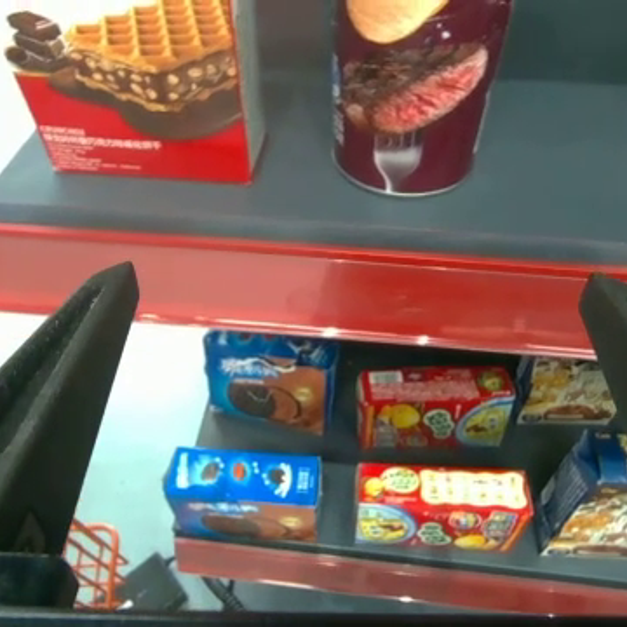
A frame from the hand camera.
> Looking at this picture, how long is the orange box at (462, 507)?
Roughly 138 mm.
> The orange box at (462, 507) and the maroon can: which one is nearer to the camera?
The maroon can.
